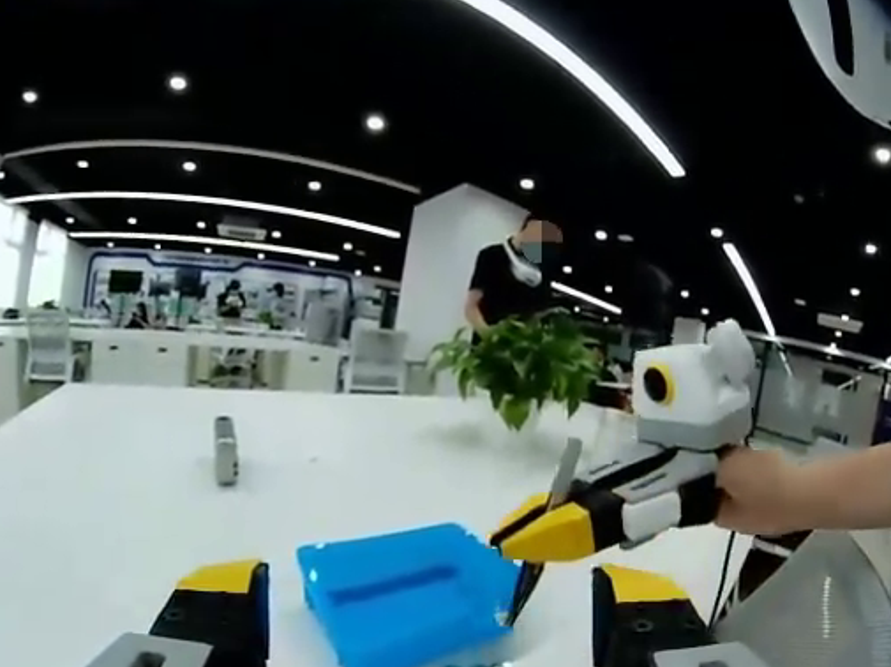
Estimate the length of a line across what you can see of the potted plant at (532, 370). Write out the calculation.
True span ≈ 34.0 cm
Edge pixels: (457, 386), (601, 356)
Apparent span = √((601 − 457)² + (386 − 356)²) = 147 px
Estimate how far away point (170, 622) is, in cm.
5.7
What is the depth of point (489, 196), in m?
3.251
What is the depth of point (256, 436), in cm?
66.0
